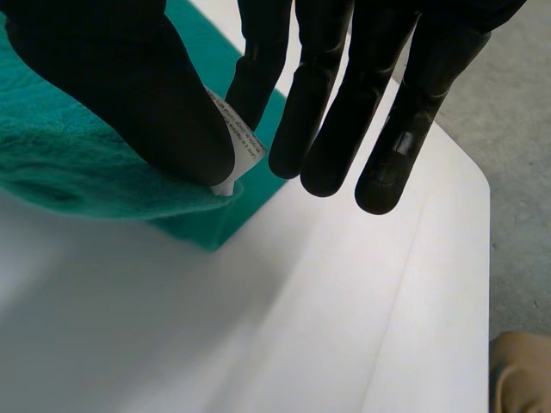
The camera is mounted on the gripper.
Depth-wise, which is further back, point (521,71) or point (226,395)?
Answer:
point (521,71)
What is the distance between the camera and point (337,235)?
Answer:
about 299 mm
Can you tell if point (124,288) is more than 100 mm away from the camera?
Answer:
yep
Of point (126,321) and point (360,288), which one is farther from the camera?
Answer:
point (360,288)
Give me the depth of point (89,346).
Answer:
about 164 mm
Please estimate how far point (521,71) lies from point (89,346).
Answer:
about 695 mm
